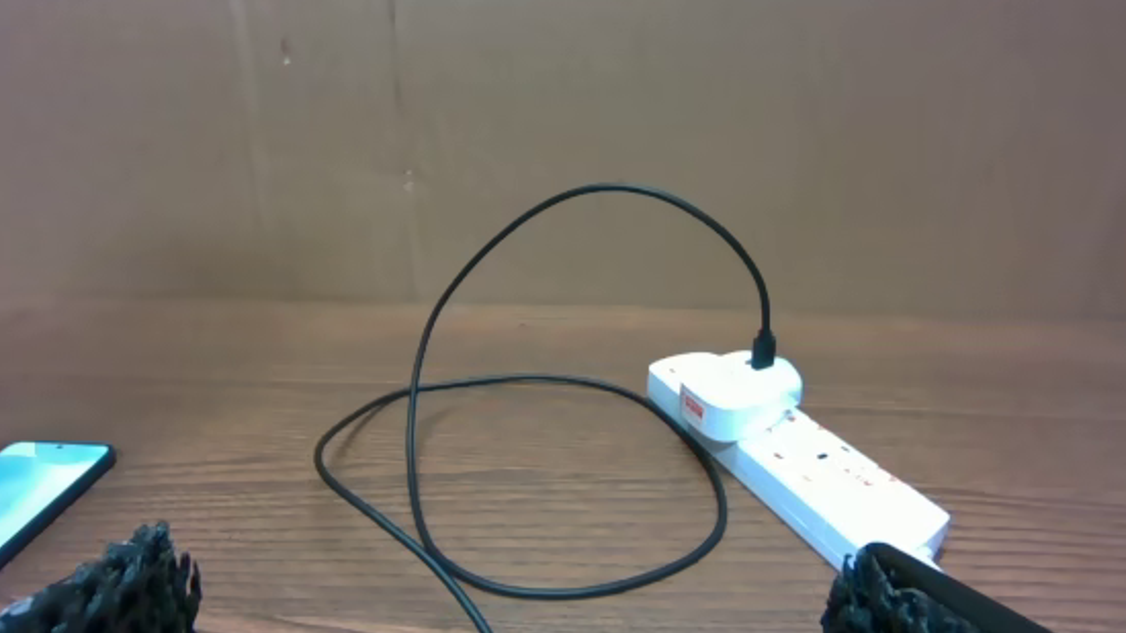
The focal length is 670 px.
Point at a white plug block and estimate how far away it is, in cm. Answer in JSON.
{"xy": [832, 494], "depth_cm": 34.2}
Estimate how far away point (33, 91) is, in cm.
60.4
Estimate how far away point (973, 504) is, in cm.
37.1
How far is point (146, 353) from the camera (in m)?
0.560
